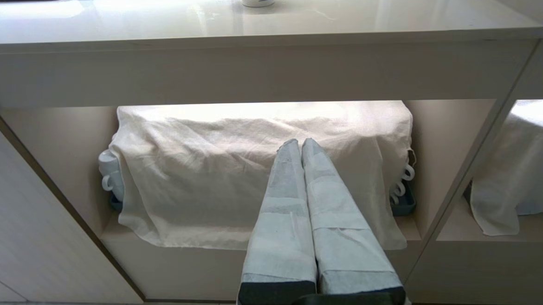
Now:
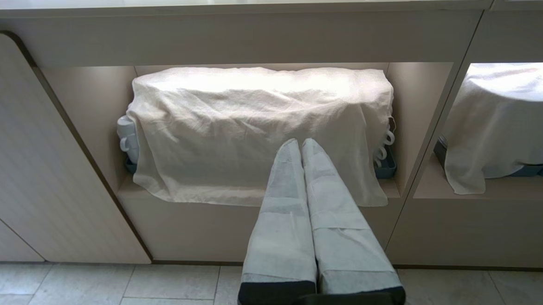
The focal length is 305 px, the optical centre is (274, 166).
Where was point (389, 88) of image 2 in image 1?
[408, 116]
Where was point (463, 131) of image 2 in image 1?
[493, 163]
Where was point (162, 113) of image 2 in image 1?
[149, 146]
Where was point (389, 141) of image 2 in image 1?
[408, 176]
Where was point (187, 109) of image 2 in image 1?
[177, 141]
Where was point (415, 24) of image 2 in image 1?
[452, 57]
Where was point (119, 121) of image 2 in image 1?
[101, 157]
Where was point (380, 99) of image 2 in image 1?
[398, 130]
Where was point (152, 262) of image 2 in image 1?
[145, 301]
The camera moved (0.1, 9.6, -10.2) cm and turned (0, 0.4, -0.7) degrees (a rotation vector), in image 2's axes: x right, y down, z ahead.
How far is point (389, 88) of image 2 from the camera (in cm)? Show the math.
In image 1: (408, 116)
Lens distortion: small
With the camera's turn undone = (408, 116) rotated by (0, -0.4, 0.7) degrees = (406, 118)
Parallax in y = 118 - 88 = 30 px
Pixels from centre = 118 - 166 = -48 px
Depth = (focal length * move down - pixels from centre * move ahead) / parallax = (305 * 9.6 - (-48) * (-10.2)) / 30 = (2928 - 489.6) / 30 = 2438.4 / 30 = 81.3 cm
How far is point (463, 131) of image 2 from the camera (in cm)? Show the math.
In image 1: (493, 163)
Lens distortion: small
With the camera's turn undone = (493, 163) rotated by (0, -0.4, 0.7) degrees = (490, 166)
Parallax in y = 166 - 131 = 35 px
Pixels from centre = 166 - 166 = 0 px
Depth = (focal length * move down - pixels from centre * move ahead) / parallax = (305 * 9.6 - 0 * (-10.2)) / 35 = (2928 - 0) / 35 = 2928 / 35 = 83.7 cm
